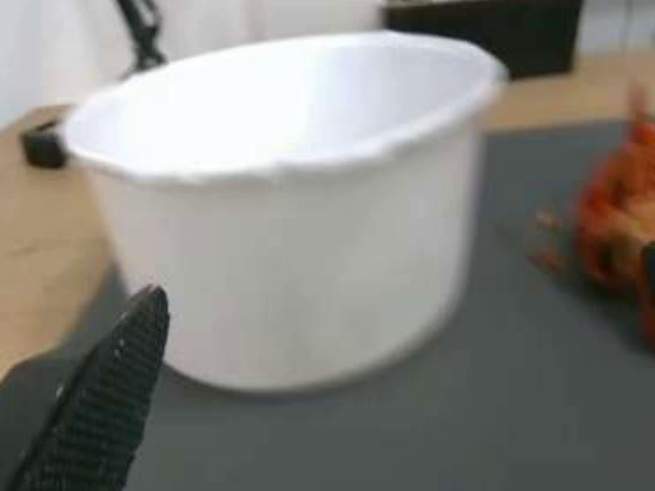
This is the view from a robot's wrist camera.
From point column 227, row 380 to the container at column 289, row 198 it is 8.8 centimetres.
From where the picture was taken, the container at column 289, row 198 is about 23.5 centimetres away.
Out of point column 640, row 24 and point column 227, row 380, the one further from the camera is point column 640, row 24.
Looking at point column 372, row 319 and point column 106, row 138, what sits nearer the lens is point column 372, row 319.
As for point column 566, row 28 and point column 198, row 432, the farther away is point column 566, row 28.
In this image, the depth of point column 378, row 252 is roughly 25.8 centimetres.
